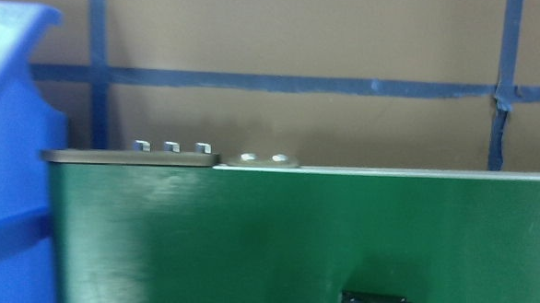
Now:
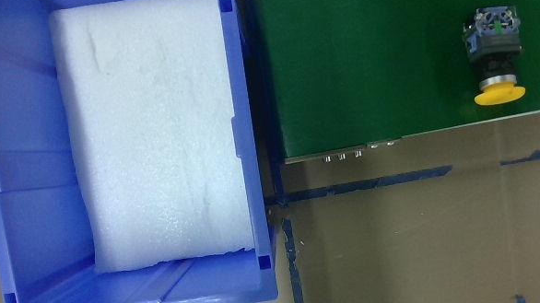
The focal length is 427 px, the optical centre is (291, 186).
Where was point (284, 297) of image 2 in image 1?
out of view
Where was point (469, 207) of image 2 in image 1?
out of view
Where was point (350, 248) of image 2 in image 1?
out of view
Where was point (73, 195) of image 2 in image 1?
out of view
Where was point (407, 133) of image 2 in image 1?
out of view
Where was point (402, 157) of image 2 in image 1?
out of view
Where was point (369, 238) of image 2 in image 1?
out of view
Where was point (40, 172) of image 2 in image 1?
out of view
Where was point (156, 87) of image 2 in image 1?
out of view
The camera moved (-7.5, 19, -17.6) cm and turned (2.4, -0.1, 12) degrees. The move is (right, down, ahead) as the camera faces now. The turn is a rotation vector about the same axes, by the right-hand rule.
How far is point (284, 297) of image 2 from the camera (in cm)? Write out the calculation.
In image 1: out of view, so can't triangulate
Depth ≈ 46.1 cm
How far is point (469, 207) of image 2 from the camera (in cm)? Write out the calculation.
In image 1: out of view, so can't triangulate
Depth ≈ 46.1 cm
